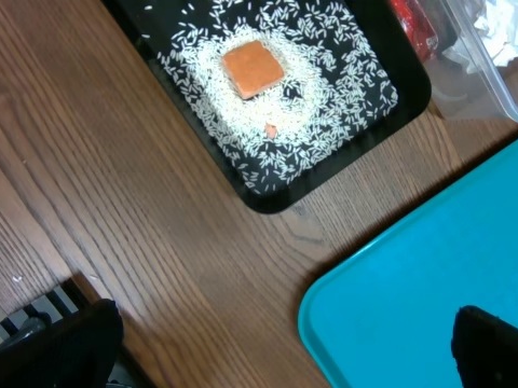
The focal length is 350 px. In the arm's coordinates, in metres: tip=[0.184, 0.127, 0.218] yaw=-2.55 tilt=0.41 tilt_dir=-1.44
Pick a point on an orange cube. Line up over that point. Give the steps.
Orange cube: at (255, 66)
Spot straight below the gripper: (239, 209)
Gap right in the picture ~ 0.010 m
Gap up in the picture ~ 0.120 m
Picture right, in the arm's axes = (cos(yaw), sin(yaw)) = (cos(-2.55), sin(-2.55)) = (-0.830, -0.558)
Picture up, in the arm's axes = (-sin(yaw), cos(yaw)) = (0.558, -0.830)
Move = gap right * picture right + gap up * picture up = 0.010 * (-0.830, -0.558) + 0.120 * (0.558, -0.830) = (0.059, -0.105) m
New position = tip + move = (0.184, 0.127) + (0.059, -0.105) = (0.243, 0.022) m
Length of the move = sqrt(0.059**2 + (-0.105)**2) = 0.120 m
Lined up before moving (within 0.02 m)? 0.120 >= 0.02, so no
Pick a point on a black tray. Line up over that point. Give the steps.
Black tray: at (260, 194)
Spot straight below the gripper: (239, 209)
Gap right in the picture ~ 0.018 m
Gap up in the picture ~ 0.013 m
Picture right, in the arm's axes = (cos(yaw), sin(yaw)) = (cos(-2.55), sin(-2.55)) = (-0.830, -0.558)
Picture up, in the arm's axes = (-sin(yaw), cos(yaw)) = (0.558, -0.830)
Move = gap right * picture right + gap up * picture up = 0.018 * (-0.830, -0.558) + 0.013 * (0.558, -0.830) = (-0.008, -0.021) m
New position = tip + move = (0.184, 0.127) + (-0.008, -0.021) = (0.176, 0.106) m
Length of the move = sqrt((-0.008)**2 + (-0.021)**2) = 0.022 m
Lined up before moving (within 0.02 m)? 0.022 >= 0.02, so no
